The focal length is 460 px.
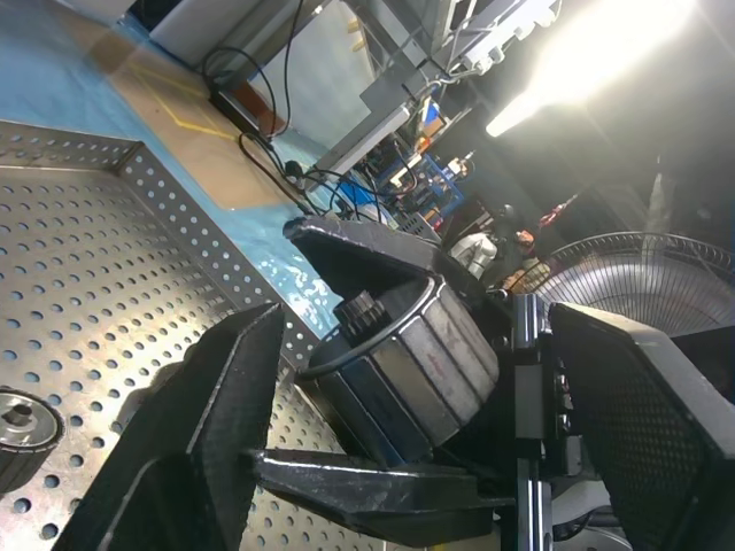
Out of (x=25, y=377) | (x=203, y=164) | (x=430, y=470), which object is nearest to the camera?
(x=430, y=470)

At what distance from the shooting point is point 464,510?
107 mm

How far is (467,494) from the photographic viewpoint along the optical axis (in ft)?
0.357

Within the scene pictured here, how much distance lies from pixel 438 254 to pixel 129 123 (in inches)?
19.53

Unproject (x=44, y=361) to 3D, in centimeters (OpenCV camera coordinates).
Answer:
(-16.0, 4.2, 22.0)

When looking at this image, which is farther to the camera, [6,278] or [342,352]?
[6,278]

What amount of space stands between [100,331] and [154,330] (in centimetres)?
4.2

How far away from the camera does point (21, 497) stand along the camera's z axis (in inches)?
6.83

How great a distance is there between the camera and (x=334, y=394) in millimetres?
95

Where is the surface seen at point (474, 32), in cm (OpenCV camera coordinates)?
(21.7, -49.8, 91.3)

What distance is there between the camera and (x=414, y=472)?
0.328ft

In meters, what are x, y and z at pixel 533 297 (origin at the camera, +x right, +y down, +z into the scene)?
(0.044, 0.006, 0.121)

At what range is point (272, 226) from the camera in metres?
0.637

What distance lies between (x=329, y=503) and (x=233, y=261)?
354mm

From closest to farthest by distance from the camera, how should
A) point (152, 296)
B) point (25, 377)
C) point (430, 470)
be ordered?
point (430, 470)
point (25, 377)
point (152, 296)

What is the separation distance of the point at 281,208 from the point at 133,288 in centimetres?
45.8

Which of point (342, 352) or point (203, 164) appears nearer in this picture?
point (342, 352)

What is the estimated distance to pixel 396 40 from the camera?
101.0cm

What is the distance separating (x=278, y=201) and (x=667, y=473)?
0.751 m

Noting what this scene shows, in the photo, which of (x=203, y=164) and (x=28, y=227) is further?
(x=203, y=164)

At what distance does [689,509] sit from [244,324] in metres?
0.075

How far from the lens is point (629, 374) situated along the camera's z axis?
7.5 centimetres

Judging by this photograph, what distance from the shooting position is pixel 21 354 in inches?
8.37
